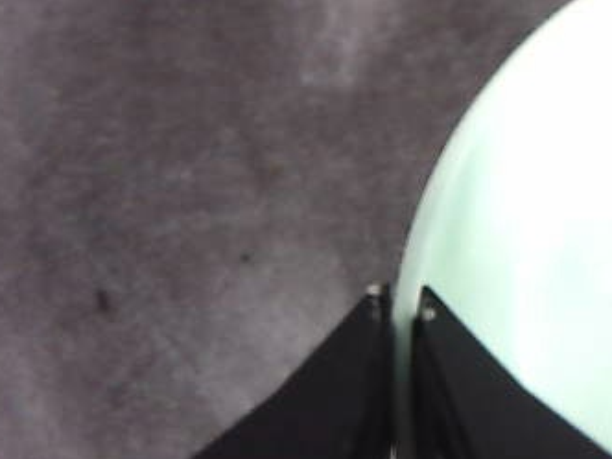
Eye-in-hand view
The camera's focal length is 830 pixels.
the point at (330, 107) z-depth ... 7.4 in
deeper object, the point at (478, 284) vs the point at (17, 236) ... the point at (17, 236)
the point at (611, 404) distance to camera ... 6.3 in
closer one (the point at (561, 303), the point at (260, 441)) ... the point at (260, 441)
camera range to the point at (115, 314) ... 7.1 in
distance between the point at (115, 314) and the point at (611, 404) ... 3.9 in
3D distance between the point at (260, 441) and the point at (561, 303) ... 3.5 in
